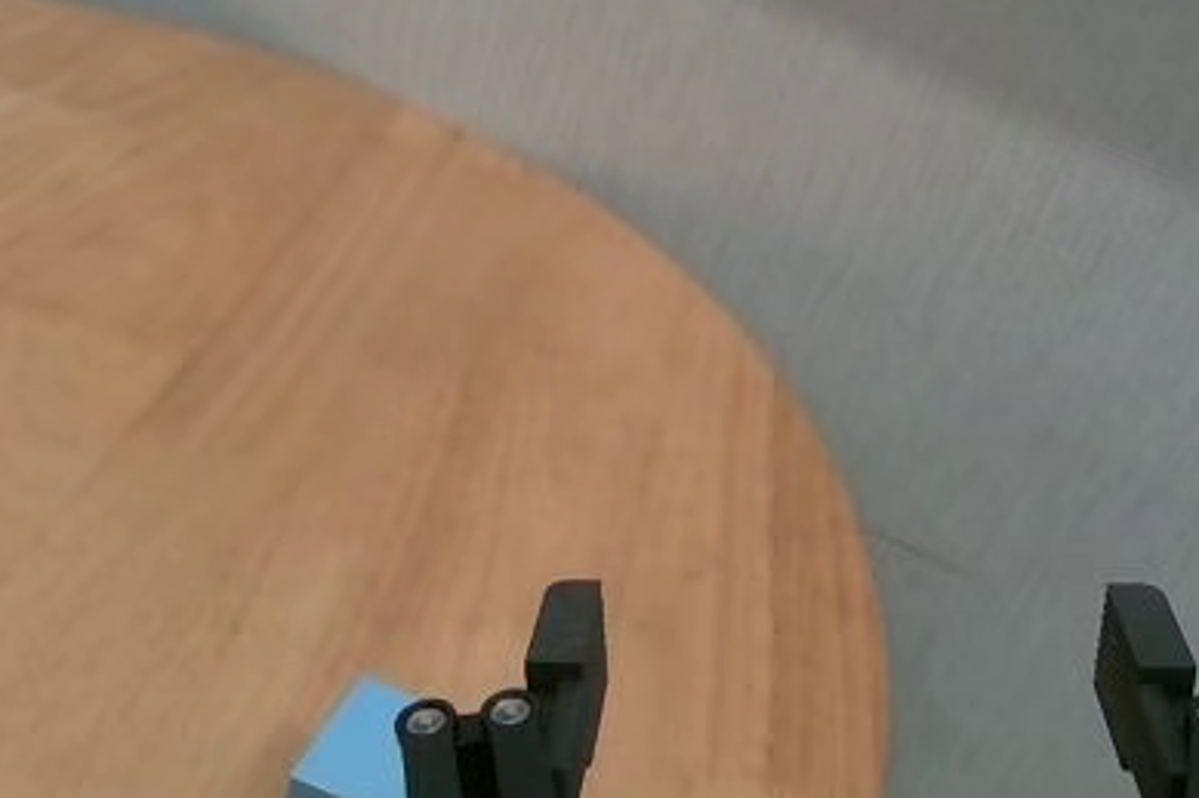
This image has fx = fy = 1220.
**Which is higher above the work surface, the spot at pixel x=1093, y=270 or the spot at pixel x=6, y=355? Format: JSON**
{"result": "spot at pixel x=1093, y=270"}

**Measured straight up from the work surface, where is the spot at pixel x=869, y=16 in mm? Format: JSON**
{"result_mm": 126}

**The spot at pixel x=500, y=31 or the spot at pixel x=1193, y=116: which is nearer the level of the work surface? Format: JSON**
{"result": "spot at pixel x=500, y=31"}

